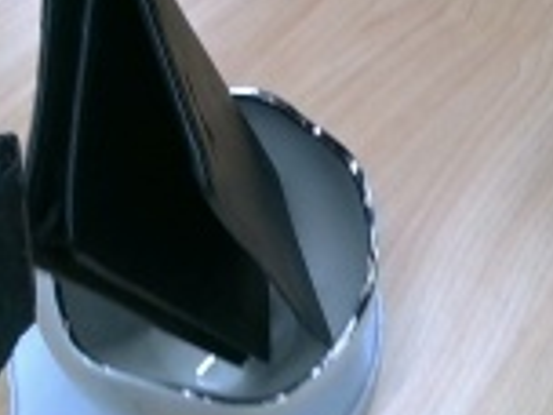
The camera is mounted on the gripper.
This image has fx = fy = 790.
Along the camera's viewing axis, the bowl located at column 354, row 231 is 328mm out.
Along the camera's viewing axis, the spot at column 449, row 260 is 393mm out.
Along the camera's viewing axis, the spot at column 329, row 405 is 339mm out.
